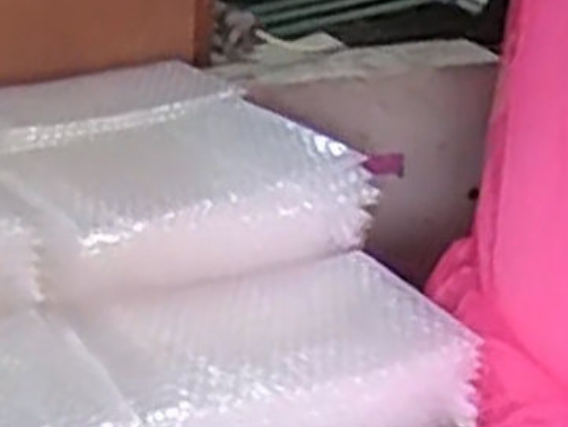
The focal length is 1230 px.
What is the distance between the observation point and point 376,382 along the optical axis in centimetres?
94.7

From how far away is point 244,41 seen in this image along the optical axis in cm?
142.1

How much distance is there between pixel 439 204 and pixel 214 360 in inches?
24.26

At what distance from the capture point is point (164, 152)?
3.736 feet

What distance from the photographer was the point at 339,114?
147.6 centimetres

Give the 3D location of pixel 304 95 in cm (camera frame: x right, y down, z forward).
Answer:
(2.4, -14.2, 149.5)

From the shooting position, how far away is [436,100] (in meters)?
1.422

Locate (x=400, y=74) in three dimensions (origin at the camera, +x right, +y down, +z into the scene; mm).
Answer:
(131, -156, 1411)

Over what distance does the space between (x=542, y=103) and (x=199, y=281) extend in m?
0.319

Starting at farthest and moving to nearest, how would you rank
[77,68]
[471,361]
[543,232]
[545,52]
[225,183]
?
[77,68] > [225,183] > [471,361] > [543,232] > [545,52]

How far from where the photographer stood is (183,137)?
3.836 ft

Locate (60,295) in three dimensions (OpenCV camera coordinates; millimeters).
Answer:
(-182, 66, 989)

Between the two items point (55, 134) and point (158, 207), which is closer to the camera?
point (158, 207)

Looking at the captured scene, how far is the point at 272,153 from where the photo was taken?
1.159m

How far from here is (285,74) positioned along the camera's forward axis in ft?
4.890

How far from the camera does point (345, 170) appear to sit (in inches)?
43.69

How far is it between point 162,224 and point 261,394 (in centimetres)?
19.2

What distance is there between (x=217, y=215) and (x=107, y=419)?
251 millimetres

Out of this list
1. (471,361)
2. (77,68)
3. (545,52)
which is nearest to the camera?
(545,52)

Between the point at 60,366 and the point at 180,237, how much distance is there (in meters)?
0.160

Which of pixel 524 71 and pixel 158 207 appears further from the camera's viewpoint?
pixel 158 207

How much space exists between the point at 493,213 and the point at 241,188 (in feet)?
0.757

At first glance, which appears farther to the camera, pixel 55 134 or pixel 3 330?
pixel 55 134
